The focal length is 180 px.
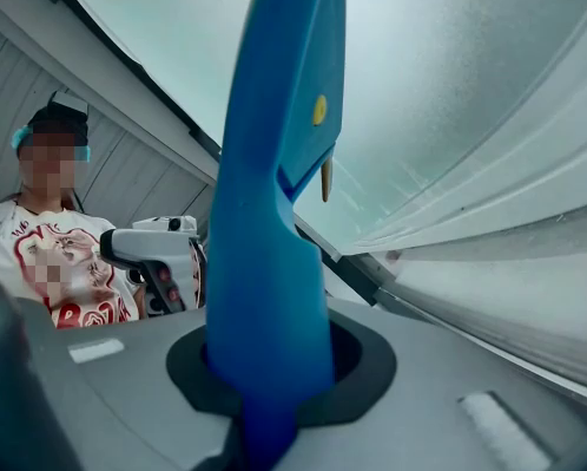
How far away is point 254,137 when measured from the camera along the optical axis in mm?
55

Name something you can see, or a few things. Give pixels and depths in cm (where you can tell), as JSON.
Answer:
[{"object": "blue handle", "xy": [270, 194], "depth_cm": 6.0}, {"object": "glass", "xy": [446, 52]}]

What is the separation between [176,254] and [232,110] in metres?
0.159

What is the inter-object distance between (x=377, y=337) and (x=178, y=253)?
17.9 cm

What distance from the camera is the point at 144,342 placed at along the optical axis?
0.178 ft

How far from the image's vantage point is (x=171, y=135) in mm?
1365

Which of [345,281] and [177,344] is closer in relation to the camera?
[177,344]

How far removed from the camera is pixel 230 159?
0.058 metres

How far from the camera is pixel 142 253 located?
0.132m

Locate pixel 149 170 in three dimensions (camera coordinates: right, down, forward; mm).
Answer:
(-1740, -715, 1682)

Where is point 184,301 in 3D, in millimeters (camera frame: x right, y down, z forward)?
(-115, 74, 172)

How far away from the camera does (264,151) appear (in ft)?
0.189

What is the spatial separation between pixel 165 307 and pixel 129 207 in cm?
256.0

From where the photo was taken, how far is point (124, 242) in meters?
0.119

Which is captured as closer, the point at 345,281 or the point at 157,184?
the point at 345,281

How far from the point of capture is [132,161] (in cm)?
143.2

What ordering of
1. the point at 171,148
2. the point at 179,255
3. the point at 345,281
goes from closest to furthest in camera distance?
the point at 179,255 < the point at 345,281 < the point at 171,148

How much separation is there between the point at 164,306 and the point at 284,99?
0.215 m
